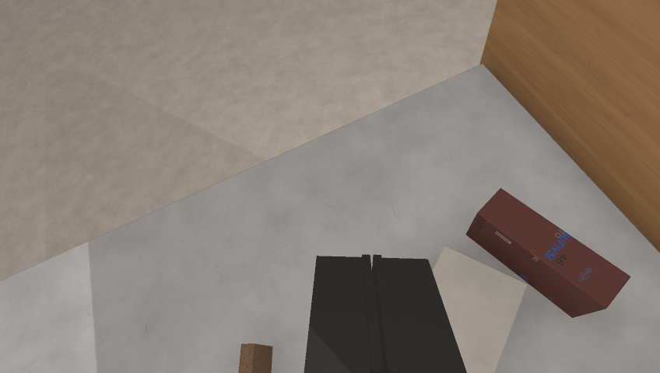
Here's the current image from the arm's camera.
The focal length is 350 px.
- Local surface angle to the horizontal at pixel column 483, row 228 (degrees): 90 deg
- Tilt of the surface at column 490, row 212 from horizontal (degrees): 0 deg
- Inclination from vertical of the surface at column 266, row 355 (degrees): 0 deg
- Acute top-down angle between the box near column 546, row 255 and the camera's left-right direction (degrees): 47 deg
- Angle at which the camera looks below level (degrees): 62 deg
